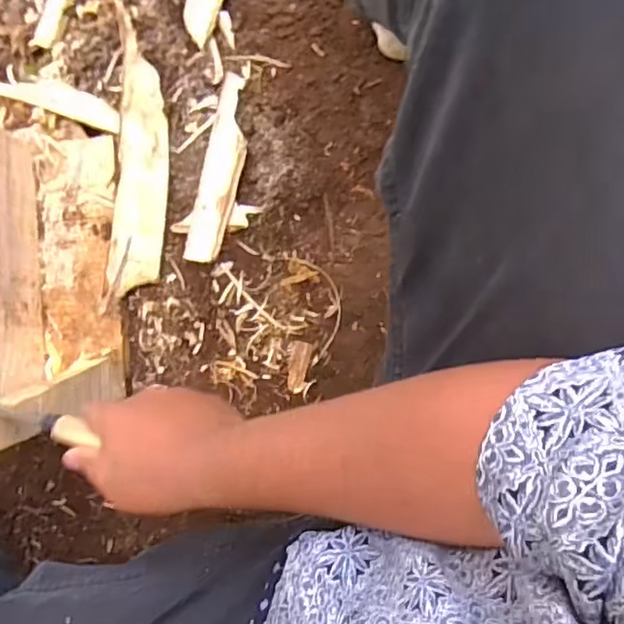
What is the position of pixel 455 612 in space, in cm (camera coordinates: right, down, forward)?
(5.6, 11.7, 21.6)

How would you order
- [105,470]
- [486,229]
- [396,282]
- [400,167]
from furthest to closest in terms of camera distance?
1. [105,470]
2. [396,282]
3. [400,167]
4. [486,229]

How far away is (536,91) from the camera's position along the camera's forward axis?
233 millimetres

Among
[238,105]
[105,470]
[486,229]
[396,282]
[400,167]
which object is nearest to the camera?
[486,229]

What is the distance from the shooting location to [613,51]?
21.5 cm

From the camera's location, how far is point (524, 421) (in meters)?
0.216

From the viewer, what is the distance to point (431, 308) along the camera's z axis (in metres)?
0.330

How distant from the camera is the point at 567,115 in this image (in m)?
0.228

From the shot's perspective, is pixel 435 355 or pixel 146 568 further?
pixel 146 568

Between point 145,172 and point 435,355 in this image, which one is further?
point 145,172

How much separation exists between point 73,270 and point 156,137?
0.171 m

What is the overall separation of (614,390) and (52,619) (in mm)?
386

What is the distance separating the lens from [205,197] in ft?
2.162

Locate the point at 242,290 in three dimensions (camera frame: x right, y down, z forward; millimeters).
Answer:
(-71, -20, 643)

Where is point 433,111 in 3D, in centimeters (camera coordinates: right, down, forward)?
(5.7, -9.1, 27.9)

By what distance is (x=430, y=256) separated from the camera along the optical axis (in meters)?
0.311

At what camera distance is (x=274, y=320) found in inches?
24.55

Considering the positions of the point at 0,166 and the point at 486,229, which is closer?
the point at 486,229

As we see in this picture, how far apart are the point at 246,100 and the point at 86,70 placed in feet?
0.678

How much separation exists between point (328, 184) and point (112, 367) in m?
0.289

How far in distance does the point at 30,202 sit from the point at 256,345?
29.7 cm

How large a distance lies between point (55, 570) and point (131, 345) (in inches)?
10.47

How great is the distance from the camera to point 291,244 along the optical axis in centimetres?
63.3
